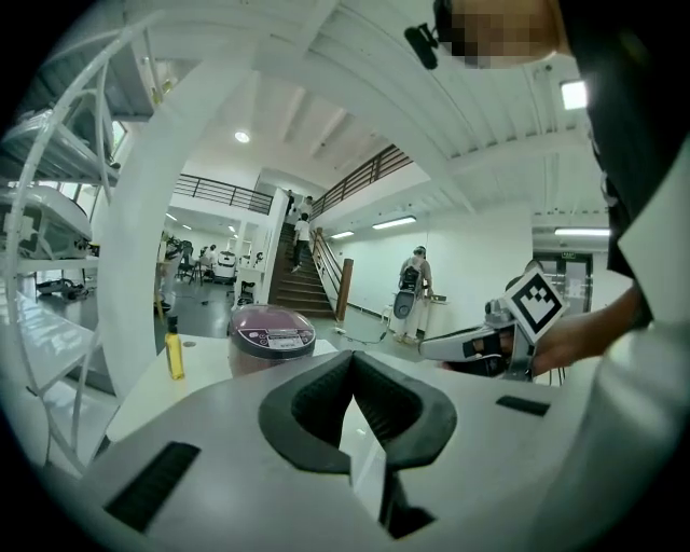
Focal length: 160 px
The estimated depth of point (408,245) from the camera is 365cm.
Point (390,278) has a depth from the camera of 392cm.
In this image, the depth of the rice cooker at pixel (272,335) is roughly 37cm.
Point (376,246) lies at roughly 452cm from the camera.
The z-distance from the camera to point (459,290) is 253cm.
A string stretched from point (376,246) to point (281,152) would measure 599cm.
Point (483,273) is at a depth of 224cm.
